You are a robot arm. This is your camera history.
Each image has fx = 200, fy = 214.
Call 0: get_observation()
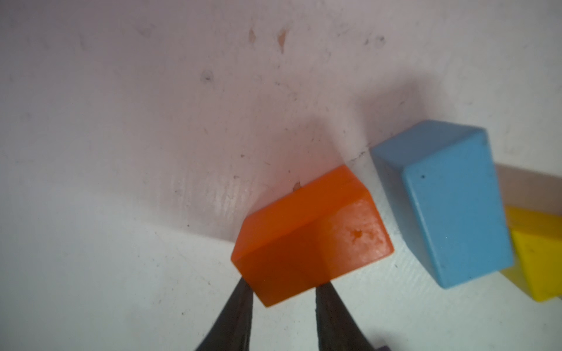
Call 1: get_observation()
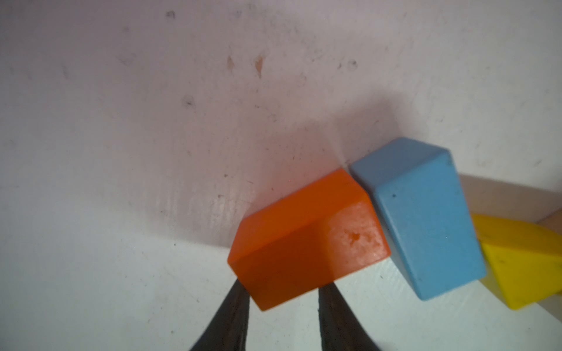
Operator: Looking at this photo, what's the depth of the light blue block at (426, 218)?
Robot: 7.3 centimeters
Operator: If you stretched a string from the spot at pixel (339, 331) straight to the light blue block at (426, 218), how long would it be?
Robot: 4.9 centimeters
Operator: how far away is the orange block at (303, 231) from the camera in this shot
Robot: 7.4 centimeters
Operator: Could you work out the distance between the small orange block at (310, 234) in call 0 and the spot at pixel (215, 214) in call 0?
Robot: 5.9 centimeters
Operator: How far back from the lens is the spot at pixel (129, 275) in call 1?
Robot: 11.7 centimeters
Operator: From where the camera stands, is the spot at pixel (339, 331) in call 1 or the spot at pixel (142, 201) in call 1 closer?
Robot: The spot at pixel (339, 331) in call 1
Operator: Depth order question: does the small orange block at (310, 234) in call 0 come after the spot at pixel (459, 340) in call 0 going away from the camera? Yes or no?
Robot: No
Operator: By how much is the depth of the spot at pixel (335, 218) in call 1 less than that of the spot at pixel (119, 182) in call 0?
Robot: 3.0 centimeters
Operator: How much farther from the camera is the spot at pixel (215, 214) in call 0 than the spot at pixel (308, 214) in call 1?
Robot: 2.9 centimeters
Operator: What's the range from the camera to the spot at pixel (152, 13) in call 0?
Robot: 7.9 centimeters
